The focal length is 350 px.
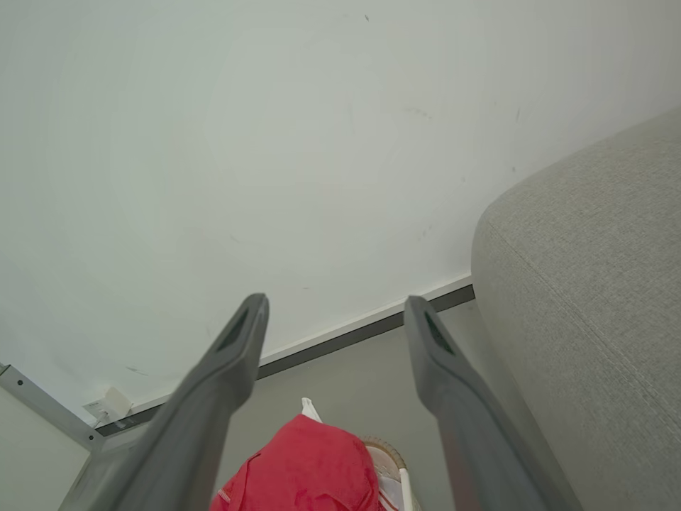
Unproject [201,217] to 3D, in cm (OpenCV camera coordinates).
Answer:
(-28.6, -7.7, 71.3)

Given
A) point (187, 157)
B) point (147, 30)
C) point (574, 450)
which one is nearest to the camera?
point (574, 450)

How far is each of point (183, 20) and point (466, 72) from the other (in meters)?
0.46

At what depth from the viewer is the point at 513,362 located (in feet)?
1.25

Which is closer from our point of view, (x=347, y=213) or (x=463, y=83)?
(x=463, y=83)

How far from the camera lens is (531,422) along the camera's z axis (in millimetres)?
511

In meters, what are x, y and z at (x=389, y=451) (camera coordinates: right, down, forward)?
(0.061, 0.250, 0.422)

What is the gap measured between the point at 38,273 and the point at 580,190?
1034 millimetres

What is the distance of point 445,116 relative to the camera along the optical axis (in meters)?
0.62

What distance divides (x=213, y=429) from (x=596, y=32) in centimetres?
76.7

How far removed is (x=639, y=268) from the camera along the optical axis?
244 mm

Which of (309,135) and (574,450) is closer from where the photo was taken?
(574,450)

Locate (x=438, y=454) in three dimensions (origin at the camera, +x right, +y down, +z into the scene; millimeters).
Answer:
(160, 327, 544)

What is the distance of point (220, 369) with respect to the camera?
3.07 inches

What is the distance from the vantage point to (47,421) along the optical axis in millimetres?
791

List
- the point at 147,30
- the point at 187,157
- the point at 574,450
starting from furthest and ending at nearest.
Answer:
the point at 187,157
the point at 147,30
the point at 574,450

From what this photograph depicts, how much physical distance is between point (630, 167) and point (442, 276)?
47.1 cm

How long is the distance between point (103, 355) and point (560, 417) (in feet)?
3.38

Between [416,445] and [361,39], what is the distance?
677 millimetres

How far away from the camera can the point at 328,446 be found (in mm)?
443

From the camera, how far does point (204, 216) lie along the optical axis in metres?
0.71

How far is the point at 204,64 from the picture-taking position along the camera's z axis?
0.59 m
